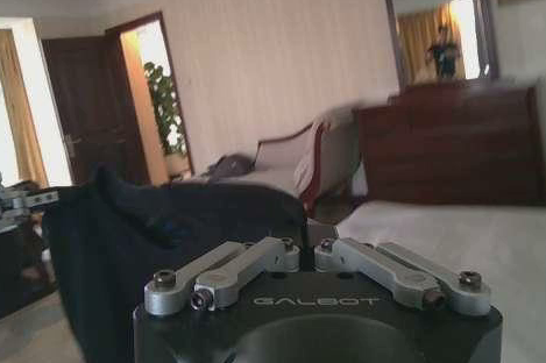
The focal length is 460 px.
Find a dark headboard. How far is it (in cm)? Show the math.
Pixel: (453, 142)
Endpoints: (361, 150), (540, 140)
Size in the image = √((540 - 361)² + (150 - 140)²) = 179 px
Actual size ≈ 111.8 cm
Distance = focal length × actual size / size in the image = 460 × 111.8 / 179 = 287.3 cm
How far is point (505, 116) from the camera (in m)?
2.725
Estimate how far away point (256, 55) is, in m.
4.130
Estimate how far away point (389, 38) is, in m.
3.476
